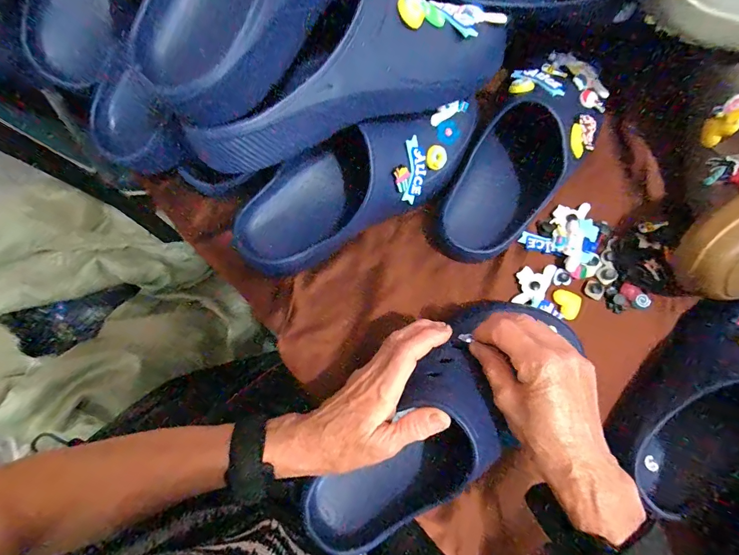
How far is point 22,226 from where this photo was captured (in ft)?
2.690

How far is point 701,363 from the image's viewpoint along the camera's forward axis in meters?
0.342

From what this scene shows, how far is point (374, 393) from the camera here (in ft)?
0.959

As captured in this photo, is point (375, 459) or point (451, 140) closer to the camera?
point (375, 459)

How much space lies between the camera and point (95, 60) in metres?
0.438

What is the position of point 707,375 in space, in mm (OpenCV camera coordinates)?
(304, 88, 330)

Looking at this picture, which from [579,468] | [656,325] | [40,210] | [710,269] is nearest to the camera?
[579,468]

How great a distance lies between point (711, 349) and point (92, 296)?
1080mm

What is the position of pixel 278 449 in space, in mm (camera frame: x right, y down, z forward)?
(-71, 135, 288)

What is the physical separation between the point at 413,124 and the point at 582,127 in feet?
0.577

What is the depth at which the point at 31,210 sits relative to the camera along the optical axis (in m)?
0.812

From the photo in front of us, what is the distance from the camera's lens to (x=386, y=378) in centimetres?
29.3

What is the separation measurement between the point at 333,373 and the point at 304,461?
10.4 centimetres

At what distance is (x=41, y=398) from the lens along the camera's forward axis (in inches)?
26.03

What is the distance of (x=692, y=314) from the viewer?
0.387m

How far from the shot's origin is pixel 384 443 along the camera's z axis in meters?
0.280

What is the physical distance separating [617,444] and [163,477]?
1.289 feet

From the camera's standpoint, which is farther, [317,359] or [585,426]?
[317,359]

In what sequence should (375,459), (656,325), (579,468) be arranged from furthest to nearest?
(656,325)
(375,459)
(579,468)

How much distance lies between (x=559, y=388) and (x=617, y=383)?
199 mm

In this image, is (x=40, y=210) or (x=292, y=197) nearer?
(x=292, y=197)

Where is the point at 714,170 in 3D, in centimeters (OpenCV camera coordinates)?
(35.7, -11.1, 38.0)

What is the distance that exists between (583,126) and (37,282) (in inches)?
41.52
